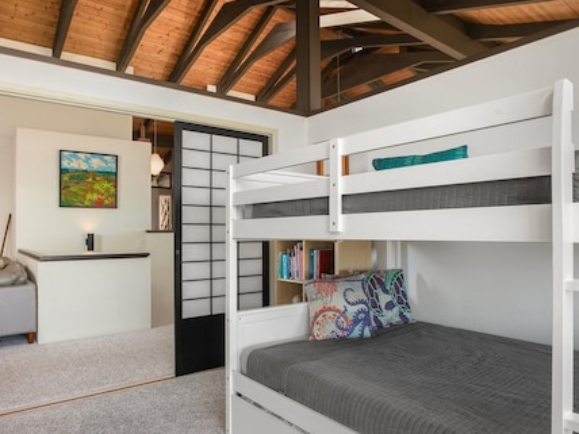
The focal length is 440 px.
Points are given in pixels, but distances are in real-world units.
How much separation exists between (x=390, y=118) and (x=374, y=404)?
2111 millimetres

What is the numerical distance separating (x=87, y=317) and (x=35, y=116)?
11.6ft

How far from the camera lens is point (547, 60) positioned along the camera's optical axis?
7.59 feet

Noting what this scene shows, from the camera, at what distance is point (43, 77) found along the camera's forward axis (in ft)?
9.20

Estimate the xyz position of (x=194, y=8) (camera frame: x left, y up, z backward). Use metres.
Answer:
(1.18, 2.55, -5.48)

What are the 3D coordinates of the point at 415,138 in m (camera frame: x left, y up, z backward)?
(-0.39, 0.24, -1.40)

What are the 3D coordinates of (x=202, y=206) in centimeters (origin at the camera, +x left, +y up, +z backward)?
(72, 8, -357)

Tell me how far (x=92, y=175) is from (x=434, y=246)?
196 inches

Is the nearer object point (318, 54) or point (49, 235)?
point (318, 54)

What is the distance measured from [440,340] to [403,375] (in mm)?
665

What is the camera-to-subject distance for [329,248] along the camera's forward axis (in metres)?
3.29

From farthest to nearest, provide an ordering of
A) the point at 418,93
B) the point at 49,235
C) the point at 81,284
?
1. the point at 49,235
2. the point at 81,284
3. the point at 418,93

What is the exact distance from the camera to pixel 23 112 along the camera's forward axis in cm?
635

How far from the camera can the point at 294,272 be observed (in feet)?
11.2

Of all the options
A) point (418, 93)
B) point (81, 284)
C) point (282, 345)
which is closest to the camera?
point (282, 345)

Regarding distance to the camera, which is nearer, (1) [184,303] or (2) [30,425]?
(2) [30,425]

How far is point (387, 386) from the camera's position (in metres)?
1.63

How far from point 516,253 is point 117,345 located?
3.45 m

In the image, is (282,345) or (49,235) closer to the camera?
(282,345)

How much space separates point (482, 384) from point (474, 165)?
91 centimetres

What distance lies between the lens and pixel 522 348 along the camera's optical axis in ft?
7.14

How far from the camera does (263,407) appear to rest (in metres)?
2.05

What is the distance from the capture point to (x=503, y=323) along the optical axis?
2.53 m
